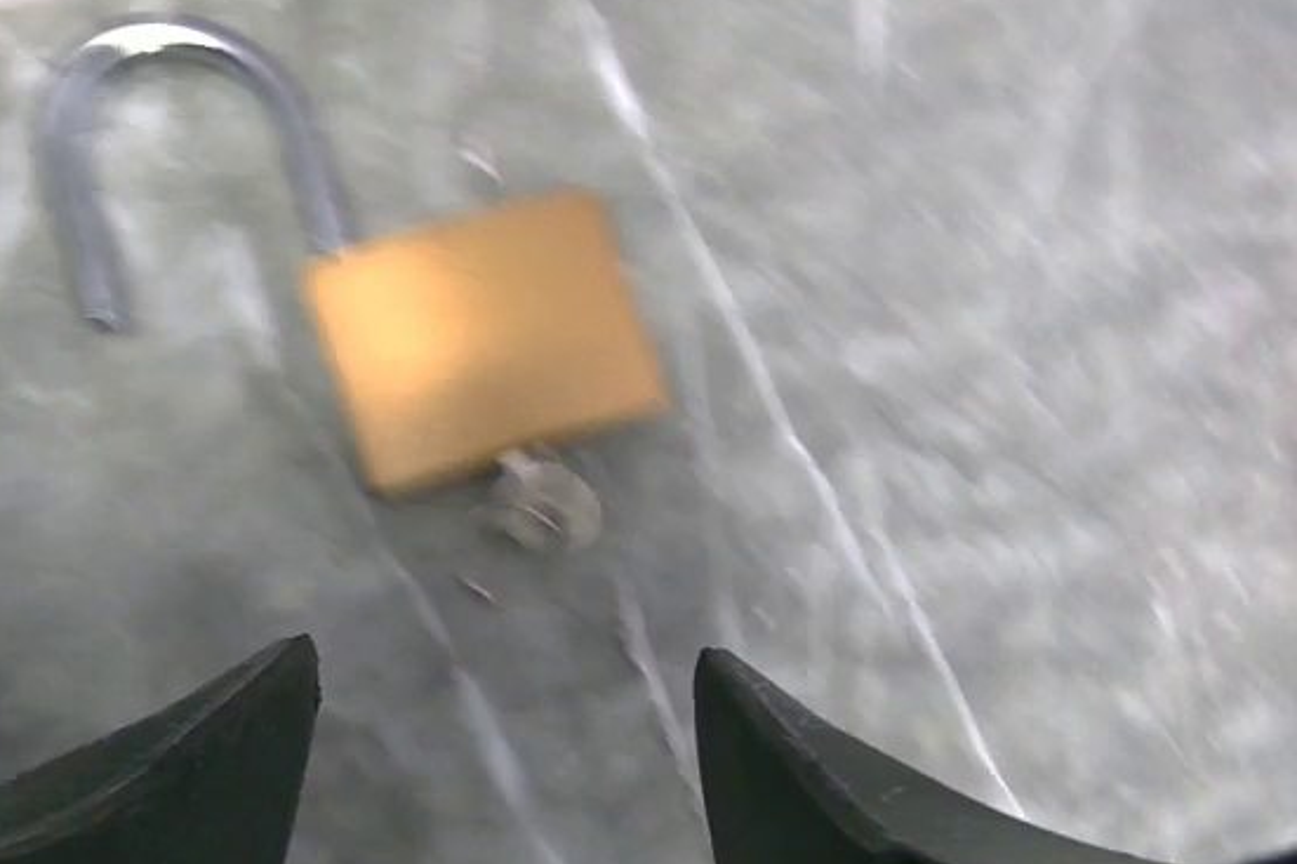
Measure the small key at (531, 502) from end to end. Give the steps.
Actual size ~ 2.7 cm
Opposite edges: (492, 489), (601, 525)
Size in the image = sqrt((601 - 492)**2 + (525 - 489)**2) = 115 px
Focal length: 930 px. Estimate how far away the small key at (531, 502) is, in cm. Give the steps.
Depth = focal length * actual size / size in the image = 930 * 2.7 / 115 = 21.8 cm
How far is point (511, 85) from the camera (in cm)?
21.2
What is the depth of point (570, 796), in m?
0.210
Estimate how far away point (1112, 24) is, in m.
0.244
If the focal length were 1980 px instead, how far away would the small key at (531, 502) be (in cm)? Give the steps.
Depth = focal length * actual size / size in the image = 1980 * 2.7 / 115 = 46.5 cm
